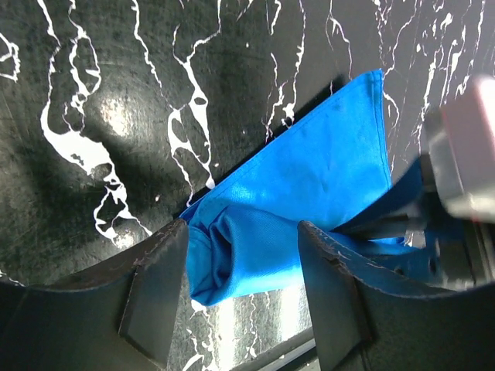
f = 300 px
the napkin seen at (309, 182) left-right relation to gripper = Right
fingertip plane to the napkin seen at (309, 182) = 0.069 meters
